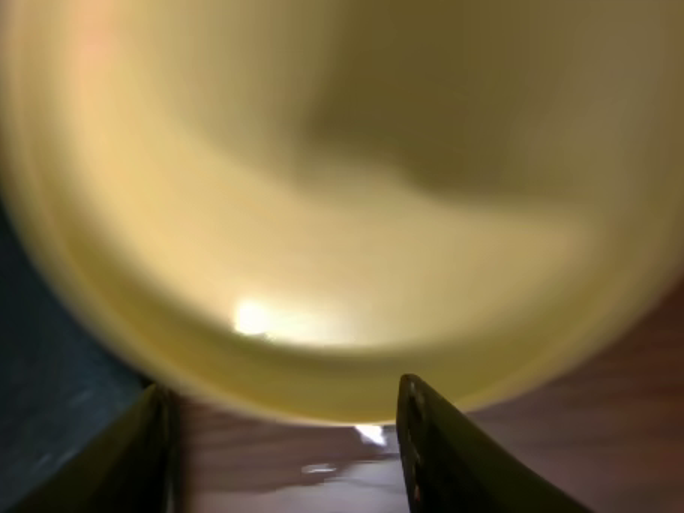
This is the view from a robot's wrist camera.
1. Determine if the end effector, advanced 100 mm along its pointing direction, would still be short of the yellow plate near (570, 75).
No
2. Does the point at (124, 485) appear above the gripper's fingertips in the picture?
No.
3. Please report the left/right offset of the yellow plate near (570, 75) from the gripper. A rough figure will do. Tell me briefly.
Maybe 79 mm to the right.
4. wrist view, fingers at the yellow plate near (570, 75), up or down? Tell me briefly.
The answer is up.
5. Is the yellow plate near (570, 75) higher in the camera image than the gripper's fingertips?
Yes.
